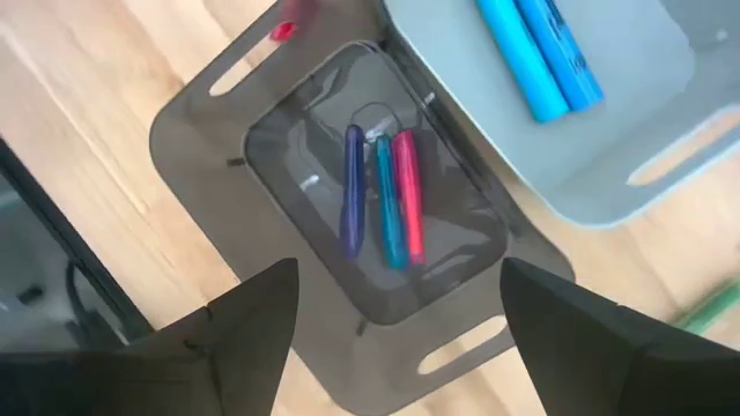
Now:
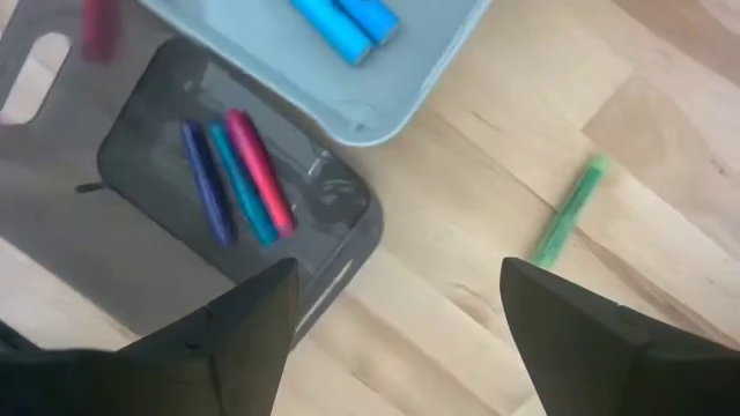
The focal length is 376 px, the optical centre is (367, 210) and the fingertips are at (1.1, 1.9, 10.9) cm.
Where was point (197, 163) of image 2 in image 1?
[351, 172]
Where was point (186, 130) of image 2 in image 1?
[352, 136]
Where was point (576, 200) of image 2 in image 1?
[712, 309]
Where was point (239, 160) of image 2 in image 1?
[395, 182]
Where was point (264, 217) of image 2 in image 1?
[399, 243]
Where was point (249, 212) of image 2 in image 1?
[388, 233]
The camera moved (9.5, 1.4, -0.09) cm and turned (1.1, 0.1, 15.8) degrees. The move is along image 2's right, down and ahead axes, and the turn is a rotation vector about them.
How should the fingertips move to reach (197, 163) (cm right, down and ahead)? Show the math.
Same point in image 1: (351, 172)
Lens distortion: small
Without the rotation = (351, 172) rotated by (-1.1, -0.1, -15.8) degrees = (342, 185)
Shift in x = 342 - 197 = 145 px
Pixels from centre = 342 - 367 = -25 px
Depth = (focal length * move right - pixels from centre * move ahead) / shift = (376 * 9.5 - (-25) * (-0.09)) / 145 = (3572 - 2.25) / 145 = 3569.75 / 145 = 24.6 cm
Right of the camera = (x - centre x) * depth / focal length = (197 - 367) * 24.6 / 376 = -11.1 cm
Down from the camera = (y - centre y) * depth / focal length = (163 - 210) * 24.6 / 376 = -3.1 cm
From the fingertips = (right, down, depth) - fingertips = (-11.1, -3.1, 24.6) - (1.1, 1.9, 10.9) = (-12.2, -5.0, 13.7) cm
Would closing now pinch that exact spot? no
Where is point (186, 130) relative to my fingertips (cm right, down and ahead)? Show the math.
Same point in image 1: (352, 136)
Lens distortion: small
Without the rotation = (352, 136) rotated by (-1.1, -0.1, -15.8) degrees = (333, 150)
Shift in x = 333 - 186 = 147 px
Pixels from centre = 333 - 367 = -34 px
Depth = (focal length * move right - pixels from centre * move ahead) / shift = (376 * 9.5 - (-34) * (-0.09)) / 147 = (3572 - 3.06) / 147 = 3568.94 / 147 = 24.3 cm
Right of the camera = (x - centre x) * depth / focal length = (186 - 367) * 24.3 / 376 = -11.7 cm
Down from the camera = (y - centre y) * depth / focal length = (130 - 210) * 24.3 / 376 = -5.2 cm
From the fingertips = (right, down, depth) - fingertips = (-11.7, -5.2, 24.3) - (1.1, 1.9, 10.9) = (-12.8, -7.1, 13.4) cm
Would closing now pinch that exact spot? no
